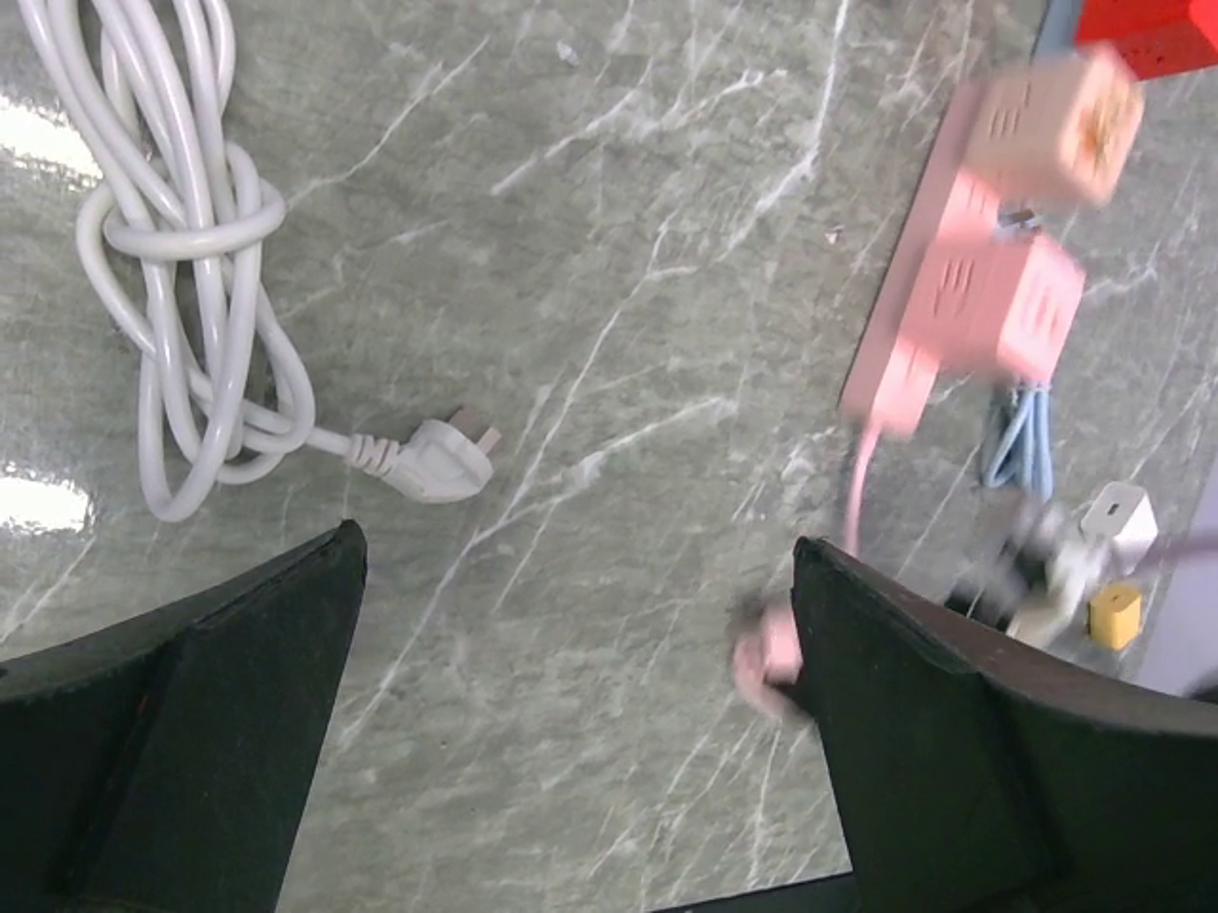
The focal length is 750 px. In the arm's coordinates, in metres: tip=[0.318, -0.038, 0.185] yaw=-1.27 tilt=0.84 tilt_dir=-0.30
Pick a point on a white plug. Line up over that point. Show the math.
White plug: pixel (448, 457)
Where the gripper would land: (360, 420)
Error right in the image ≈ 0.026 m
Error up in the image ≈ -0.012 m
Image right, in the arm's axes = (cos(yaw), sin(yaw)) = (cos(-1.27), sin(-1.27)) = (0.296, -0.955)
Image up, in the arm's axes = (-sin(yaw), cos(yaw)) = (0.955, 0.296)
Move = error right × image right + error up × image up = 0.026 × (0.296, -0.955) + (-0.012) × (0.955, 0.296) = (-0.004, -0.028) m
Target = tip + move = (0.318, -0.038) + (-0.004, -0.028) = (0.314, -0.066) m
Distance to move = √((-0.004)² + (-0.028)²) = 0.028 m
Lined up before the move (within 0.02 m)? 0.028 ≥ 0.02, so no
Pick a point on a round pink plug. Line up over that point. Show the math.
Round pink plug: pixel (762, 666)
Where the gripper would land: (360, 420)
Error right in the image ≈ 0.204 m
Error up in the image ≈ -0.152 m
Image right, in the arm's axes = (cos(yaw), sin(yaw)) = (cos(-1.27), sin(-1.27)) = (0.296, -0.955)
Image up, in the arm's axes = (-sin(yaw), cos(yaw)) = (0.955, 0.296)
Move = error right × image right + error up × image up = 0.204 × (0.296, -0.955) + (-0.152) × (0.955, 0.296) = (-0.085, -0.240) m
Target = tip + move = (0.318, -0.038) + (-0.085, -0.240) = (0.233, -0.278) m
Distance to move = √((-0.085)² + (-0.240)²) = 0.255 m
Lined up before the move (within 0.02 m)? 0.255 ≥ 0.02, so no
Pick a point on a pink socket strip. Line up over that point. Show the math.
Pink socket strip: pixel (895, 381)
Where the gripper would land: (360, 420)
Error right in the image ≈ 0.295 m
Error up in the image ≈ 0.002 m
Image right, in the arm's axes = (cos(yaw), sin(yaw)) = (cos(-1.27), sin(-1.27)) = (0.296, -0.955)
Image up, in the arm's axes = (-sin(yaw), cos(yaw)) = (0.955, 0.296)
Move = error right × image right + error up × image up = 0.295 × (0.296, -0.955) + 0.002 × (0.955, 0.296) = (0.089, -0.281) m
Target = tip + move = (0.318, -0.038) + (0.089, -0.281) = (0.407, -0.319) m
Distance to move = √(0.089² + (-0.281)²) = 0.295 m
Lined up before the move (within 0.02 m)? 0.295 ≥ 0.02, so no
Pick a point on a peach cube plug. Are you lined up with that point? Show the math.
Peach cube plug: pixel (1070, 118)
Where the gripper would land: (360, 420)
Error right in the image ≈ 0.333 m
Error up in the image ≈ 0.138 m
Image right, in the arm's axes = (cos(yaw), sin(yaw)) = (cos(-1.27), sin(-1.27)) = (0.296, -0.955)
Image up, in the arm's axes = (-sin(yaw), cos(yaw)) = (0.955, 0.296)
Move = error right × image right + error up × image up = 0.333 × (0.296, -0.955) + 0.138 × (0.955, 0.296) = (0.230, -0.277) m
Target = tip + move = (0.318, -0.038) + (0.230, -0.277) = (0.548, -0.315) m
Distance to move = √(0.230² + (-0.277)²) = 0.360 m
Lined up (within 0.02 m)? 0.360 ≥ 0.02, so no
